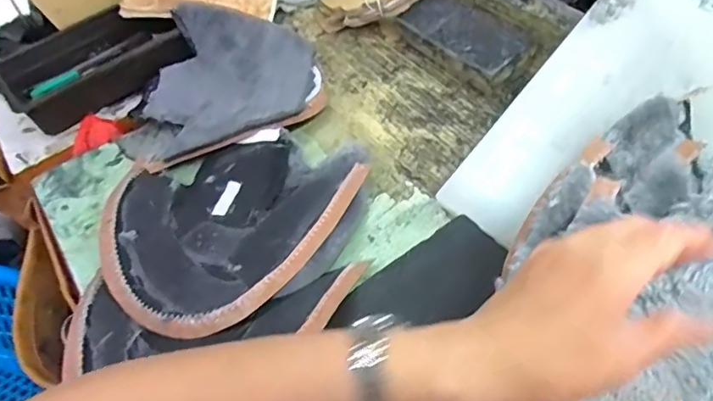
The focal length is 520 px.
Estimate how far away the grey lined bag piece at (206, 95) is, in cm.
58.4
